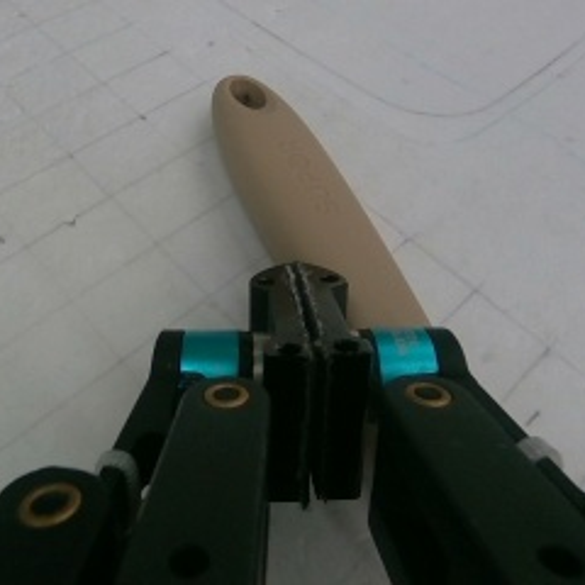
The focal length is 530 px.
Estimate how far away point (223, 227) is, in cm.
13.0
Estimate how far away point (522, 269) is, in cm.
12.6
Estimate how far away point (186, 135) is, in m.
0.147
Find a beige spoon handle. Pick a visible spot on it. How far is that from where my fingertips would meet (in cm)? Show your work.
Where the fingertips would meet: pixel (280, 322), depth ~ 11.2 cm
Beige spoon handle: pixel (313, 223), depth ~ 9.9 cm
Forward = object depth - fingertip depth = 9.9 - 11.2 = -1.3 cm
Right of the fingertips ~ 0.5 cm
Down from the fingertips ~ -1.9 cm
Total distance = sqrt(forward**2 + right**2 + down**2) = sqrt((-1.3)**2 + 0.5**2 + (-1.9)**2) = 2.4 cm
